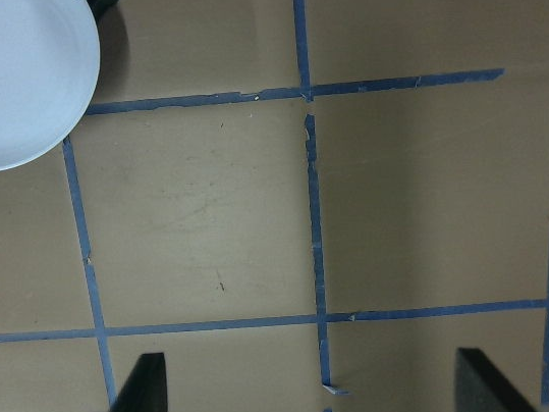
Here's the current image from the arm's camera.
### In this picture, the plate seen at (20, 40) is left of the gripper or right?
left

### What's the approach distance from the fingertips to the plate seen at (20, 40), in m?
0.286 m

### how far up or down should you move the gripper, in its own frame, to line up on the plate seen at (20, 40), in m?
0.164 m up

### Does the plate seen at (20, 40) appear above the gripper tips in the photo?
yes

